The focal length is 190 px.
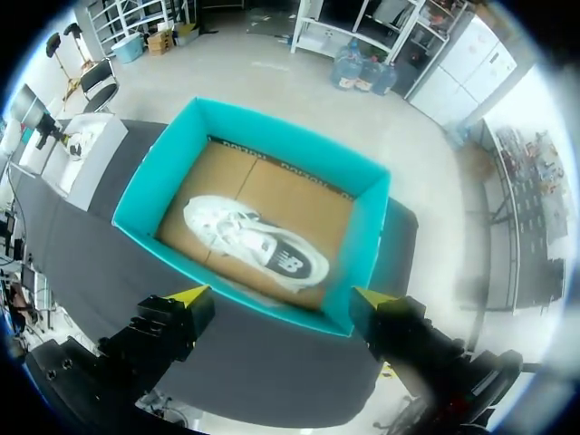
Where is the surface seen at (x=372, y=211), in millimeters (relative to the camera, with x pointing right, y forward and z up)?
(161, 321, 13)

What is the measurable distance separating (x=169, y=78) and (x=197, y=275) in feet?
7.915

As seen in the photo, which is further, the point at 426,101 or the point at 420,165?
the point at 426,101

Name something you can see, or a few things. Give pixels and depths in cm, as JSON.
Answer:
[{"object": "teal cardboard box", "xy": [367, 245], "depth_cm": 29.4}]

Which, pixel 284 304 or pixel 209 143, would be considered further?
pixel 209 143

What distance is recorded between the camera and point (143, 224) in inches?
12.01

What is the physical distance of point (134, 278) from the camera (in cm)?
33.2

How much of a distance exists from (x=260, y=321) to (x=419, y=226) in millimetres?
1530

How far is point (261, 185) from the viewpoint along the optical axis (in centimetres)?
42.4

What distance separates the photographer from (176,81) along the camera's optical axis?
4.781ft

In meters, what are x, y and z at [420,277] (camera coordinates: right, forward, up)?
(1.088, 1.197, -0.473)

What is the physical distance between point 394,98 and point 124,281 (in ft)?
9.426

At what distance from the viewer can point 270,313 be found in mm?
218

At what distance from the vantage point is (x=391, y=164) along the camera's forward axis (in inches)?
56.90

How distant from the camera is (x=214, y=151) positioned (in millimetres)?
428

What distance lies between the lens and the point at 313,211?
42.2cm

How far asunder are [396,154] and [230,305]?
1798 millimetres

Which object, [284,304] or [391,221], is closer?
[284,304]
